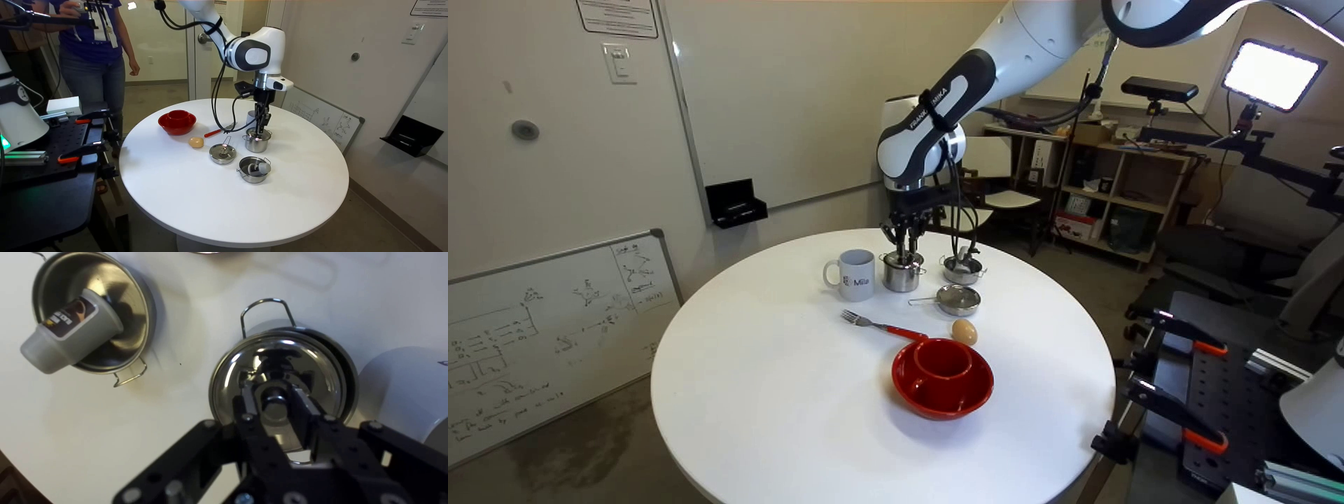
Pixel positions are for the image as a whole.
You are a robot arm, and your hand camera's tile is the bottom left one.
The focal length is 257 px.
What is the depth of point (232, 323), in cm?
23.5
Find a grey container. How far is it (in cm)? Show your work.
Pixel: (82, 330)
Opposite edges: (32, 363), (110, 305)
Apparent span = √((110 - 32)² + (363 - 305)²) = 97 px
Actual span ≈ 7.3 cm
Distance = focal length · actual span / apparent span = 257 · 7.3 / 97 = 19.3 cm
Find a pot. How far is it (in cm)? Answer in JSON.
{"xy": [351, 383], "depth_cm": 18.2}
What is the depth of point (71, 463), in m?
0.322
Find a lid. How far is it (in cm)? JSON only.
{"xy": [280, 360], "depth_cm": 17.7}
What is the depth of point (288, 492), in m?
0.075
